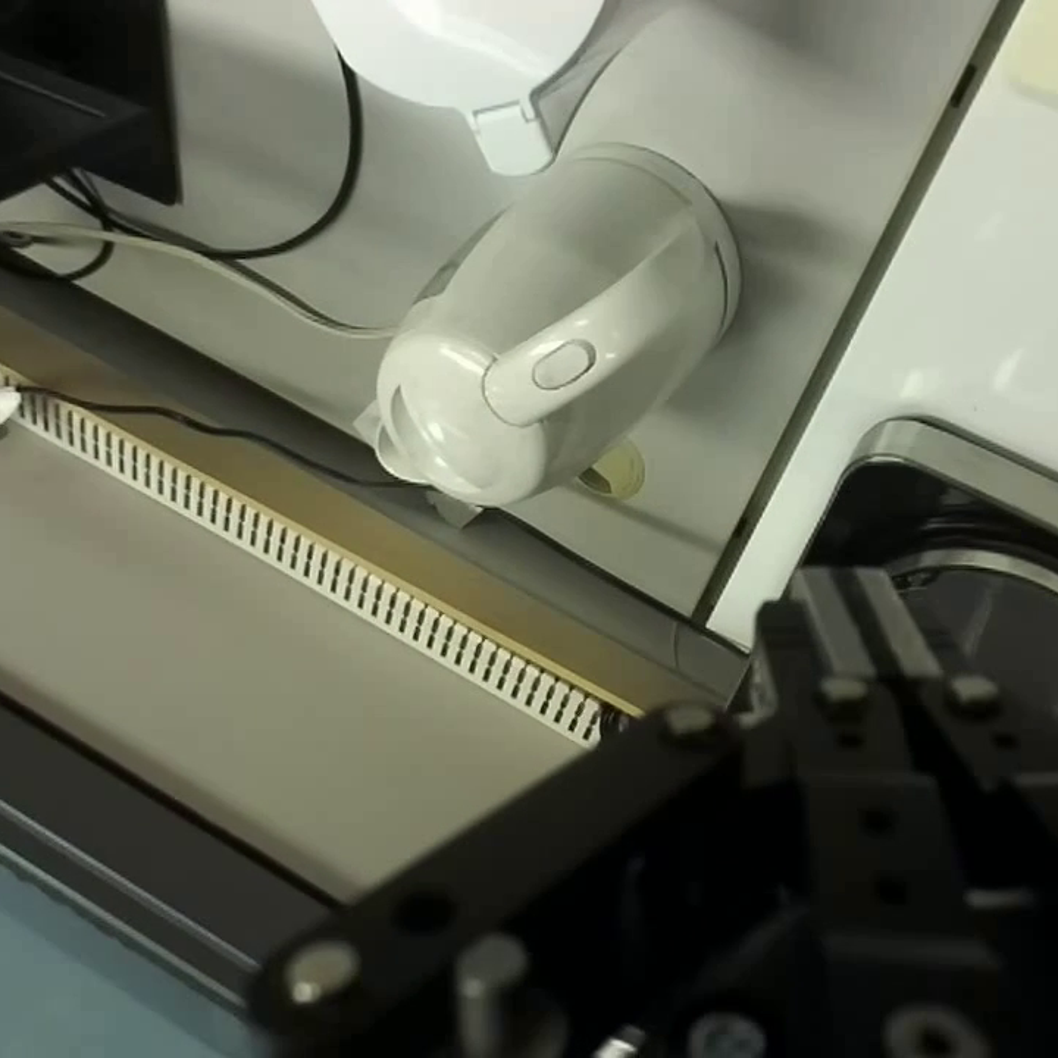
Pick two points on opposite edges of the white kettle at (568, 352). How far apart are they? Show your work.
Actual size ≈ 13.9 cm
Edges: (465, 246), (637, 423)
Size in pixels = √((637 - 465)² + (423 - 246)²) = 247 px
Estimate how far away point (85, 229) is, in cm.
93.5
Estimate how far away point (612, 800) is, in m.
0.108
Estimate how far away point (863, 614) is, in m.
0.158
